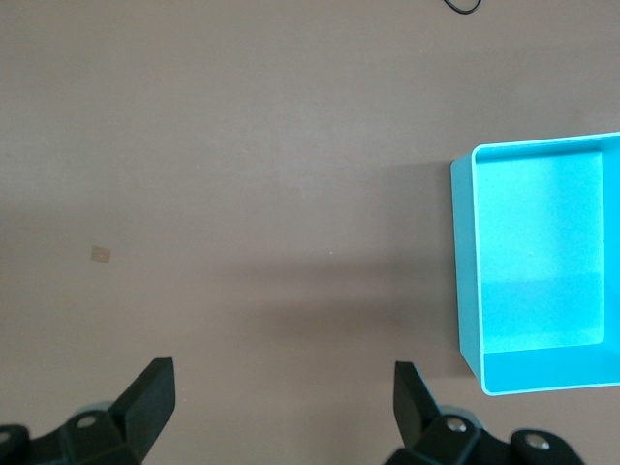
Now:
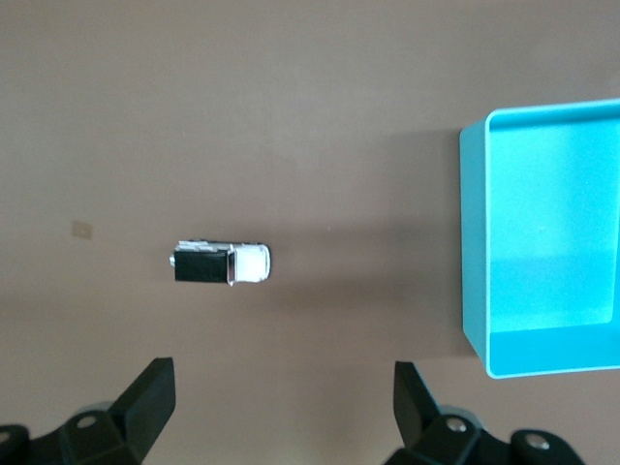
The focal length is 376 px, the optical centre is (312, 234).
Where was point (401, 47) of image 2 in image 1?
[395, 89]
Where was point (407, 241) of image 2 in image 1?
[404, 265]
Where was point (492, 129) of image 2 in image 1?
[478, 161]
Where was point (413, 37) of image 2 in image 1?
[405, 80]
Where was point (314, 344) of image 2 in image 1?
[317, 364]
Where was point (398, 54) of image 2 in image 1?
[392, 95]
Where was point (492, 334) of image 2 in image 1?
[486, 354]
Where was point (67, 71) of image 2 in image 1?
[95, 111]
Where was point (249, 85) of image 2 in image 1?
[258, 123]
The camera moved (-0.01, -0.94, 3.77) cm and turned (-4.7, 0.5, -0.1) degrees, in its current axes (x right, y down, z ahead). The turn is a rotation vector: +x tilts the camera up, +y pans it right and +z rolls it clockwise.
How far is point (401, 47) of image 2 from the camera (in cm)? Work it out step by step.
Same point in image 1: (395, 89)
Lens distortion: small
Without the rotation = (395, 89) rotated by (4.7, -0.5, 0.1) degrees = (395, 53)
Disparity in x = 395 - 401 = -6 px, too small to triangulate
Depth ≈ 48.8 cm
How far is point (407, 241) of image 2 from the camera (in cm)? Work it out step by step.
Same point in image 1: (404, 265)
Lens distortion: small
Without the rotation = (404, 265) rotated by (4.7, -0.5, 0.1) degrees = (400, 234)
Disparity in x = 400 - 407 = -7 px, too small to triangulate
Depth ≈ 53.4 cm
